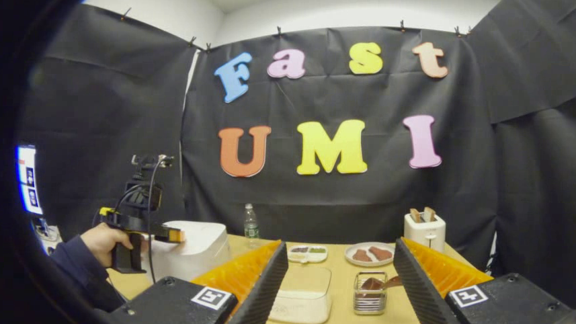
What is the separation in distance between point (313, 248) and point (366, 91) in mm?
926

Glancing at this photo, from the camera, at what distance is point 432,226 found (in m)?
0.542

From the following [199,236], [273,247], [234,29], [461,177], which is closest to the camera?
[273,247]

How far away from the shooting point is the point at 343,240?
38.65 inches

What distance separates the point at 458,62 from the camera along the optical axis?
826mm

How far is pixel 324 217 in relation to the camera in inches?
40.22

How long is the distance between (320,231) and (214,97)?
3.609ft

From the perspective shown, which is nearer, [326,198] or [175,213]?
[326,198]

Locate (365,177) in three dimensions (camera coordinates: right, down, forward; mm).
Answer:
(373, 85, 994)

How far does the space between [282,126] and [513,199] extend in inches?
51.50

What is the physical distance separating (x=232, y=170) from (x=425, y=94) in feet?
3.844

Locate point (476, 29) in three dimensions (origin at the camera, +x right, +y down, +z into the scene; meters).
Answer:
(1.093, -0.980, 0.682)

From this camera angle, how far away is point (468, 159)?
0.811m

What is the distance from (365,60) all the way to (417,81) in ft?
1.072

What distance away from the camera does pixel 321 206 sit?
1.031 m

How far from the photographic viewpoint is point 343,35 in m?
1.098

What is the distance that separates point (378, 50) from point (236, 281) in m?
1.359

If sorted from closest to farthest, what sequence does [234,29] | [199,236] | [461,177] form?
[199,236]
[461,177]
[234,29]

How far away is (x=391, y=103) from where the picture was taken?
0.992m

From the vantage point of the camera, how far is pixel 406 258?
0.109 m

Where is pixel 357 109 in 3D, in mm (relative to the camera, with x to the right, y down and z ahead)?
(357, -319, 1063)

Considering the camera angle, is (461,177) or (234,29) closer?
(461,177)

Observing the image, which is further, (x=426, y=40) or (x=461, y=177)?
(x=426, y=40)
